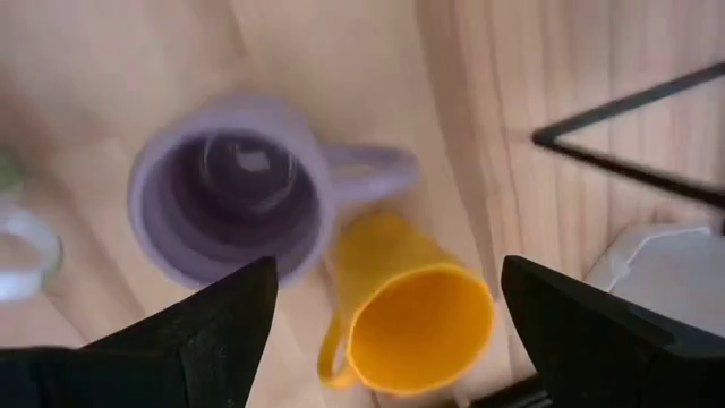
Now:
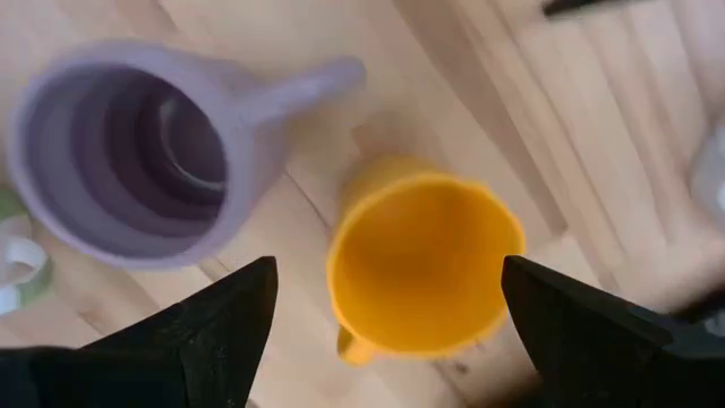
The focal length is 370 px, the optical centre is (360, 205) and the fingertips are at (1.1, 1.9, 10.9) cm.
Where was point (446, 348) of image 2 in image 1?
[419, 389]
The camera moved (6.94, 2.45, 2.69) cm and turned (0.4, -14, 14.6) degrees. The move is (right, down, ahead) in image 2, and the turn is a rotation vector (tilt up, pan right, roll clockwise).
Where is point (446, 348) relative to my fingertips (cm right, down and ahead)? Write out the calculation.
Same point in image 1: (419, 389)
Lens distortion: small
Corrected for the turn = (419, 389) rotated by (-0.4, 14, -14.6) degrees = (568, 374)
Shift in x = 568 - 446 = 122 px
Pixels from centre = 568 - 360 = 208 px
Depth = (focal length * move right - pixels from centre * move ahead) / shift = (370 * 6.94 - 208 * 2.69) / 122 = (2567.8 - 559.52) / 122 = 2008.28 / 122 = 16.5 cm
Right of the camera = (x - centre x) * depth / focal length = (446 - 360) * 16.5 / 370 = 3.8 cm
Down from the camera = (y - centre y) * depth / focal length = (348 - 205) * 16.5 / 370 = 6.4 cm
From the fingertips = (right, down, depth) - fingertips = (3.8, 6.4, 16.5) - (1.1, 1.9, 10.9) = (2.7, 4.5, 5.6) cm
Between the fingers? no
